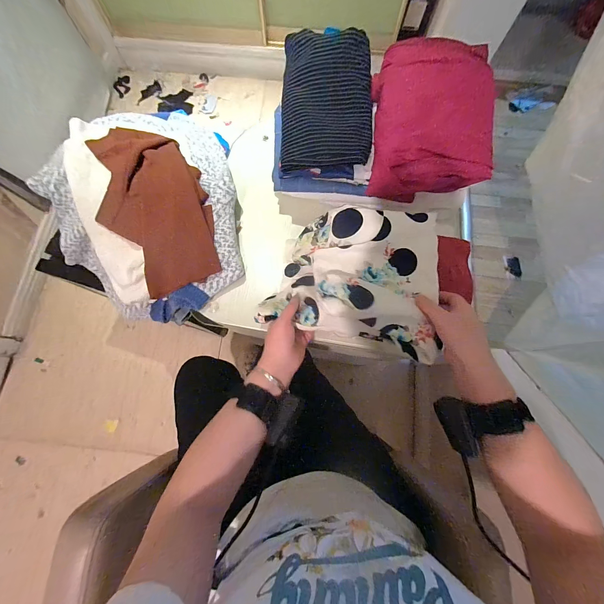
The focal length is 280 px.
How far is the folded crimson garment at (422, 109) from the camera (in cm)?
48.0
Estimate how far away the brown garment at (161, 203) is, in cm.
55.7
